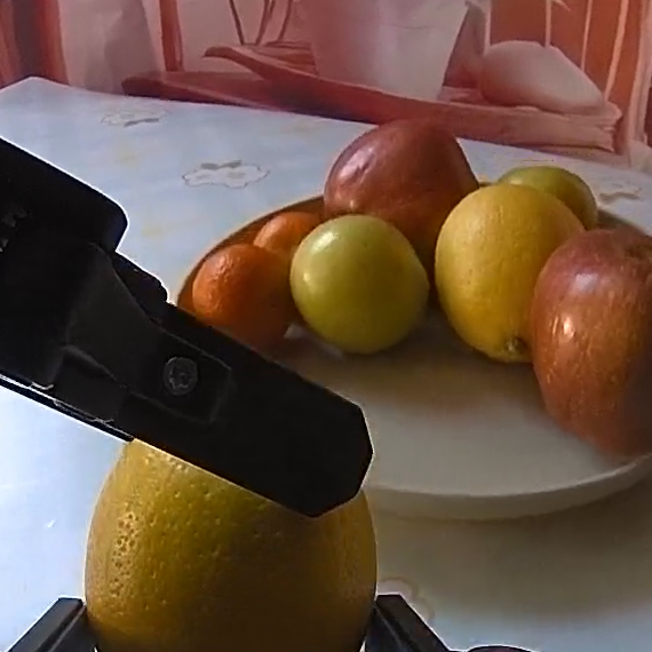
Which horizontal direction in the image must a gripper holding the green fruit at pixel x=360, y=280 go to deliver it to the yellow lemon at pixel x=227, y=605, left or right?
Left

To drag the green fruit at pixel x=360, y=280 away from the yellow lemon, should I pull it rightward in the picture?
Yes

Cutting a taut straight cable from the camera to each object, which object, the yellow lemon or the green fruit at pixel x=360, y=280, gets the shorter cable?
The yellow lemon

If a second camera were placed far out along the first camera's view direction, facing back at it, which object would it see as more distant, the green fruit at pixel x=360, y=280 or the yellow lemon?
The yellow lemon

